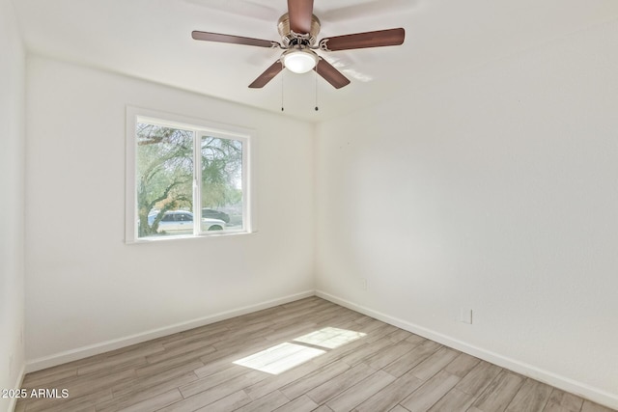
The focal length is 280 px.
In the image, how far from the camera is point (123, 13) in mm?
1748

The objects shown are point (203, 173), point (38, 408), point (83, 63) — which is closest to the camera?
point (38, 408)

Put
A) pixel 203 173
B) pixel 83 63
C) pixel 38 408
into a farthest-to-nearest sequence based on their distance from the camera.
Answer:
1. pixel 203 173
2. pixel 83 63
3. pixel 38 408

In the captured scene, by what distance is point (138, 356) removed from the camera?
2.43 metres

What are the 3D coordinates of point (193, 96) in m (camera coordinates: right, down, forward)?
(-1.21, -1.16, 2.97)

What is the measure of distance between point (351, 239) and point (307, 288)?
1.02 m

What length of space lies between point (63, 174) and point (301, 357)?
250cm

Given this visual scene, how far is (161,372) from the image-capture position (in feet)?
7.22

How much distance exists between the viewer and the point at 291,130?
12.5 feet

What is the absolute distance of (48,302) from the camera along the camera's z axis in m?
2.27

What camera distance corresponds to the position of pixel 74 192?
7.75ft

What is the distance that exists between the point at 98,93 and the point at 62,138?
49cm

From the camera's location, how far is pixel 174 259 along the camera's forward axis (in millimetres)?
2861

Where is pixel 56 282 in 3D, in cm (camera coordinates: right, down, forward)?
(-205, 62, 229)

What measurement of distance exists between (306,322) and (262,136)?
226 cm

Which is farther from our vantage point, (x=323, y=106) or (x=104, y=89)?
(x=323, y=106)

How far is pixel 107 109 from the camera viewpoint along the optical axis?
250cm

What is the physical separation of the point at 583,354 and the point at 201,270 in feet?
10.6

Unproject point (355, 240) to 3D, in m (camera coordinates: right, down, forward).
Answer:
(0.58, 0.43, 3.49)

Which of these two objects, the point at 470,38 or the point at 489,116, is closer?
the point at 470,38

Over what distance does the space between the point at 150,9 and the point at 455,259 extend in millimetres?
2960

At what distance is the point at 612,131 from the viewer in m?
1.82

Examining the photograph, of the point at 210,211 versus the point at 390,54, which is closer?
the point at 390,54
